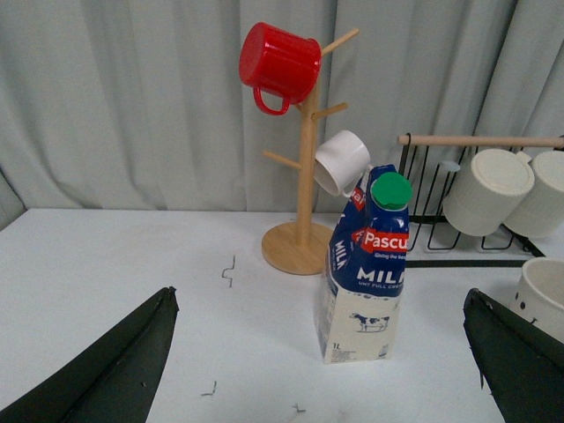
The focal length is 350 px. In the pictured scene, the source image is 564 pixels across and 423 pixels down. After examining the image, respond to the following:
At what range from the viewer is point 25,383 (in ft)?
1.137

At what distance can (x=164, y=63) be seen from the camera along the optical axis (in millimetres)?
470

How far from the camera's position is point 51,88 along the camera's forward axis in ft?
1.640

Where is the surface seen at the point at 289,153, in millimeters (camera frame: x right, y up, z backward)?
(12, 99, -550)

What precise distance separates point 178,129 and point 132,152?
0.314 feet

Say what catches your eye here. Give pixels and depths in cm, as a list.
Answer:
- milk (366, 264): 28.8 cm

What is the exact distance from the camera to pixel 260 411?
1.070 ft

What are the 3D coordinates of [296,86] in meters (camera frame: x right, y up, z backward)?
(0.016, 0.141, -0.381)

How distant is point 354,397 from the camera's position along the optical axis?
340 millimetres

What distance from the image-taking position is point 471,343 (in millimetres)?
97

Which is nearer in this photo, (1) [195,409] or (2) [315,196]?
(1) [195,409]

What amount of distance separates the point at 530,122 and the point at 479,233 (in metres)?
0.201

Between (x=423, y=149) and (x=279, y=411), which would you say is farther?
(x=423, y=149)

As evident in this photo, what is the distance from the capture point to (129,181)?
59.1 cm

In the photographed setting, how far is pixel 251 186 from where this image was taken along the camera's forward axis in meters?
0.594

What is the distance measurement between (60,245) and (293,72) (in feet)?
1.474

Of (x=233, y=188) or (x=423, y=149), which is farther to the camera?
(x=233, y=188)

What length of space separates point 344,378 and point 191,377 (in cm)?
15.5
